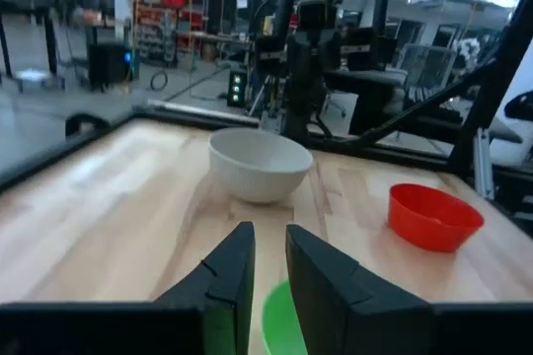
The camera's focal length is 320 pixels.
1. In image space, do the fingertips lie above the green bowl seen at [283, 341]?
yep
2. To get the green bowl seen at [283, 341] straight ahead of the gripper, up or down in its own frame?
down
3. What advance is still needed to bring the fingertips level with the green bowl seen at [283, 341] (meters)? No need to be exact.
0.10 m
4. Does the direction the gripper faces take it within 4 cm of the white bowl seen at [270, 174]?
nope
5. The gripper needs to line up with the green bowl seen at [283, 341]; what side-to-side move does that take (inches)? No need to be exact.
1 in to the right
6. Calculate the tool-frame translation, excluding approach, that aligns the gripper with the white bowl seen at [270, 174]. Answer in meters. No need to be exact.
0.02 m to the right, 0.07 m down
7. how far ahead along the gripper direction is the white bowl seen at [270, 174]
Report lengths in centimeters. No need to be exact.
27 cm
